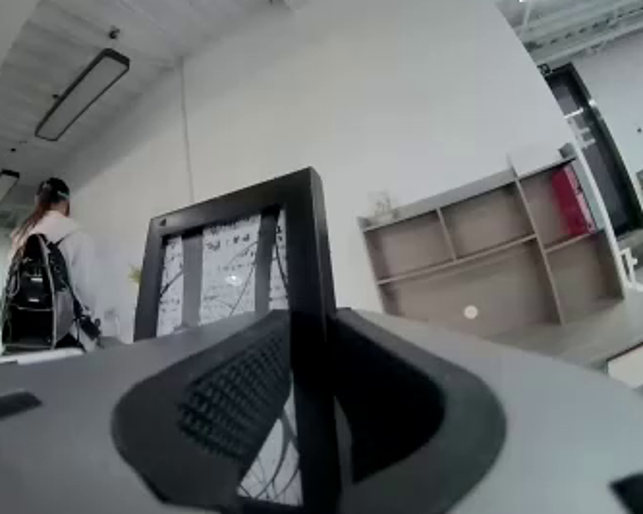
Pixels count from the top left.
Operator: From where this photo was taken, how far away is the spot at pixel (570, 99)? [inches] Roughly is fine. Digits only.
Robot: 100
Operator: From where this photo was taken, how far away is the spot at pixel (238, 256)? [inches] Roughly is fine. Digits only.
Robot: 5
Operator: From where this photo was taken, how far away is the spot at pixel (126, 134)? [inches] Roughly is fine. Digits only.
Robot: 81
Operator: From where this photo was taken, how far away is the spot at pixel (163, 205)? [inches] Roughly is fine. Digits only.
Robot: 72
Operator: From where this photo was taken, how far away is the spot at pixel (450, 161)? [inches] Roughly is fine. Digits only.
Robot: 45
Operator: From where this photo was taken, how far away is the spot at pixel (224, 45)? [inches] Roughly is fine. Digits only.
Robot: 63
